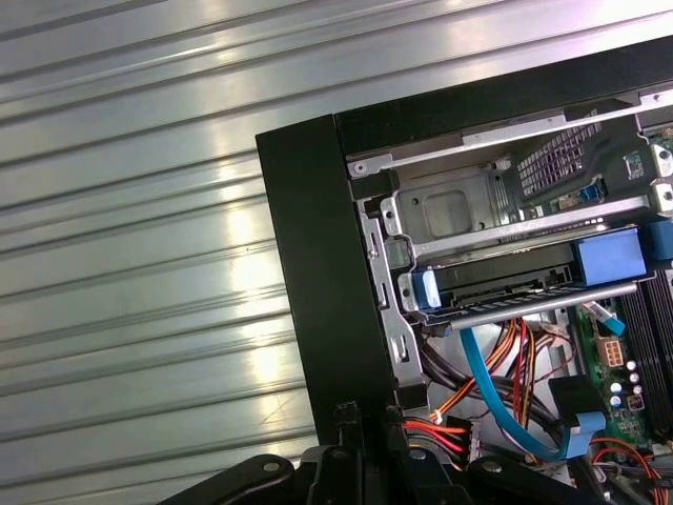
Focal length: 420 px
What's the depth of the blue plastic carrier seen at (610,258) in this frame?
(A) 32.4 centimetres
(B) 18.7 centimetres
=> B
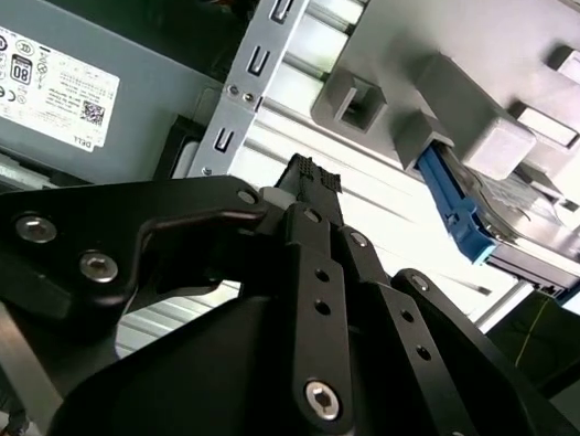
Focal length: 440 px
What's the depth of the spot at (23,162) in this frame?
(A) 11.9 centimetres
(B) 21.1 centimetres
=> B
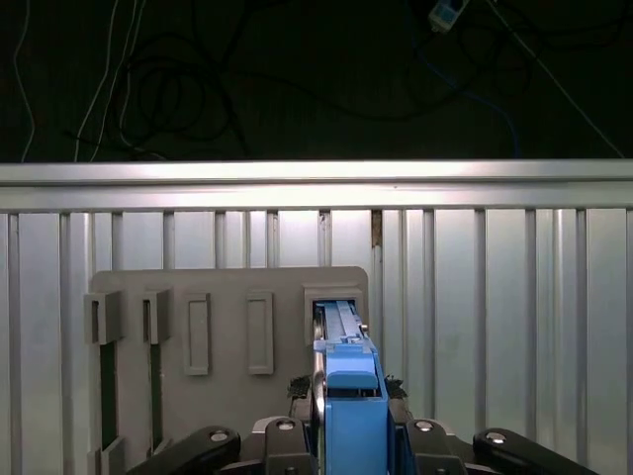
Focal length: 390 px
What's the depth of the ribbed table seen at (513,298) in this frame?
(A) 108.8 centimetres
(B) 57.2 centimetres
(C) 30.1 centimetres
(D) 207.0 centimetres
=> C
